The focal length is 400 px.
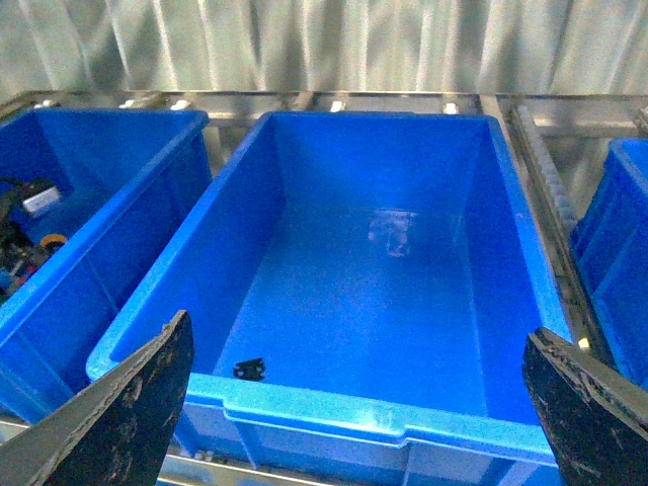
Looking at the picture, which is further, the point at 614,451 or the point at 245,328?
the point at 245,328

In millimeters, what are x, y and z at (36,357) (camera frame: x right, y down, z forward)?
(-265, 101, 368)

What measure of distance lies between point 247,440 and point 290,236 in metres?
0.402

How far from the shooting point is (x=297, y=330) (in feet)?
1.707

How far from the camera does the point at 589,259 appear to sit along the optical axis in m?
0.559

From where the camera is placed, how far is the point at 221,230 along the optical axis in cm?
48.8

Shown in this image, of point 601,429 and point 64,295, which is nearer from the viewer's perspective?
point 601,429

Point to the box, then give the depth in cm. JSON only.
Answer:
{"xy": [304, 406], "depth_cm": 26.3}

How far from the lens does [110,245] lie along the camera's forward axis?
0.453 m

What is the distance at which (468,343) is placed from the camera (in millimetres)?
494

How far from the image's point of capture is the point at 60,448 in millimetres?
61

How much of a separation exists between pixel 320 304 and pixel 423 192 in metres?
0.285

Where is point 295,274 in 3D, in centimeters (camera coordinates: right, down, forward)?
(-4.4, 4.0, 60.5)

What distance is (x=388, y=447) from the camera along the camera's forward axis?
270 mm

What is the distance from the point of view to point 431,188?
0.691 meters

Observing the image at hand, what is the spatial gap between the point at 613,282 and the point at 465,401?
250mm

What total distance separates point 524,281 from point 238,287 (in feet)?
1.149

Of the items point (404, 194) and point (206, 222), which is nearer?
point (206, 222)
